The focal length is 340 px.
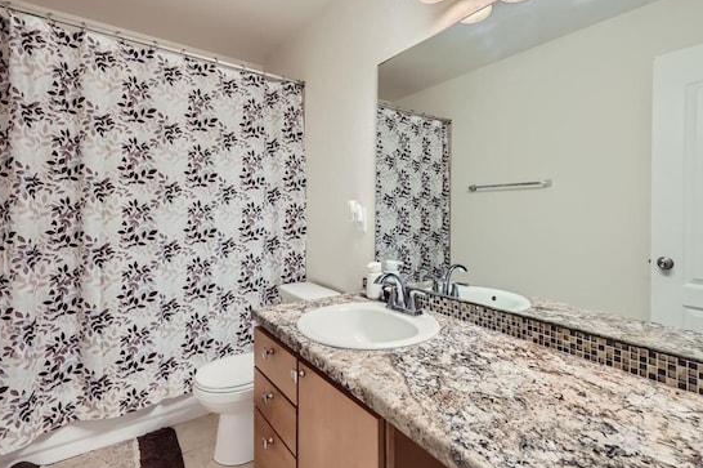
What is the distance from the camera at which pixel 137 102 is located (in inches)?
69.3

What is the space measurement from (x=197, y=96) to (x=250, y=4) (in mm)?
649

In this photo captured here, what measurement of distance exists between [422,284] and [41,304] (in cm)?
175

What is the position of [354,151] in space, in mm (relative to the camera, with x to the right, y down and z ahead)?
(18, -459, 1835)

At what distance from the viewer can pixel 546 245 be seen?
109 centimetres

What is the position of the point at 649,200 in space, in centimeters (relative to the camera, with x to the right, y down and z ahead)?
(76, -9, 85)

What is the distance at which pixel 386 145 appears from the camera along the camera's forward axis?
164cm

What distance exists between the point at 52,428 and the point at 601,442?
7.18ft

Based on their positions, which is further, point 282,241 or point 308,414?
point 282,241

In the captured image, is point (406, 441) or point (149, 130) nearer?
point (406, 441)

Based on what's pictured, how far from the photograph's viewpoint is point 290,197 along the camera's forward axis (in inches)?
89.8

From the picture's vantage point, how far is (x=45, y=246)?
1576 millimetres

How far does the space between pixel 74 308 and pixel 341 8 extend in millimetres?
2108

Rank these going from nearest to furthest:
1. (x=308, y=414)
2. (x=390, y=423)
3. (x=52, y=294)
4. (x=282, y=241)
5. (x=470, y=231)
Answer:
1. (x=390, y=423)
2. (x=308, y=414)
3. (x=470, y=231)
4. (x=52, y=294)
5. (x=282, y=241)

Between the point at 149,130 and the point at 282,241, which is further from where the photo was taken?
the point at 282,241

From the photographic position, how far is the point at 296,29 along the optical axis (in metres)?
2.26

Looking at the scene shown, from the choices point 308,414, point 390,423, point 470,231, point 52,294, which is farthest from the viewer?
point 52,294

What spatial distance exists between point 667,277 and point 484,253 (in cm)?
53

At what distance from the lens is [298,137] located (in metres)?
2.30

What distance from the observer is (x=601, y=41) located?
36.1 inches

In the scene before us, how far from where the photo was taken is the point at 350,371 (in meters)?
0.85

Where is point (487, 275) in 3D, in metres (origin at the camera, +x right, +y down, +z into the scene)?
(0.51, 0.15, 1.27)

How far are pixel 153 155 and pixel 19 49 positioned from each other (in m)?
0.66
